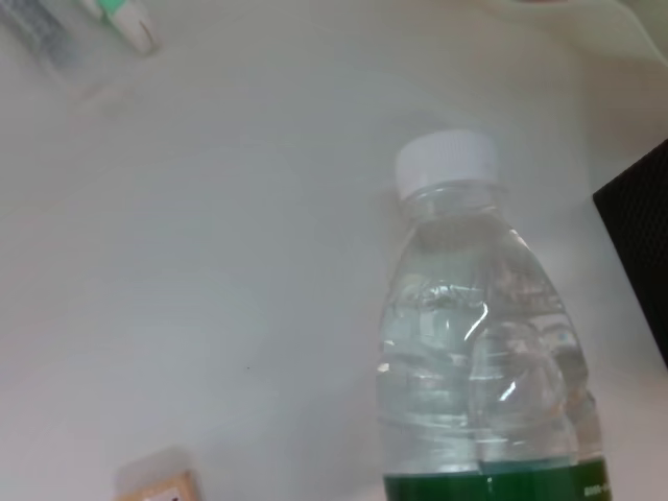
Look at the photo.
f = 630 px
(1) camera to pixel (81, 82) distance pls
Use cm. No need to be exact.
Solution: 23 cm
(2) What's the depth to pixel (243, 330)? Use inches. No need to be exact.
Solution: 8 in
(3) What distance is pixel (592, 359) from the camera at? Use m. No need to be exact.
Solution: 0.22 m
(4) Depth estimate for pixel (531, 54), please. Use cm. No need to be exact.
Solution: 25 cm
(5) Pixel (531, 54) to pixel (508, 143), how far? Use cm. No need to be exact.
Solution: 4 cm
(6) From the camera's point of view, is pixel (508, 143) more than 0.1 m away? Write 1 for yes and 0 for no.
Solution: 1
